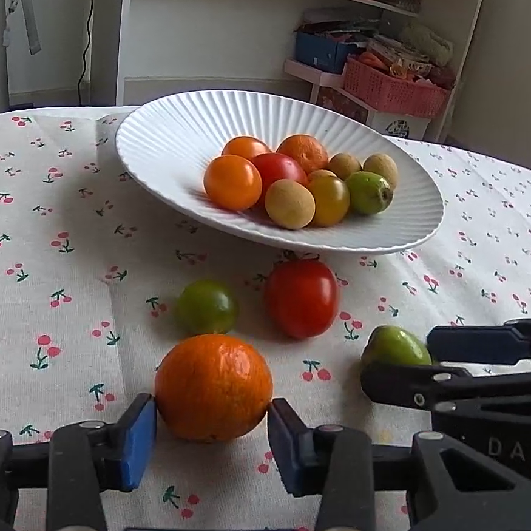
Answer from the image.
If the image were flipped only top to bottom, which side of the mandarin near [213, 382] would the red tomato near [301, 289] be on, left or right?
Right.

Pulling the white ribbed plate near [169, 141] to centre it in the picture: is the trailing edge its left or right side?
Left.

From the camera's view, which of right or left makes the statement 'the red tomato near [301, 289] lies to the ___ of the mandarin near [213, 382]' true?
Right.

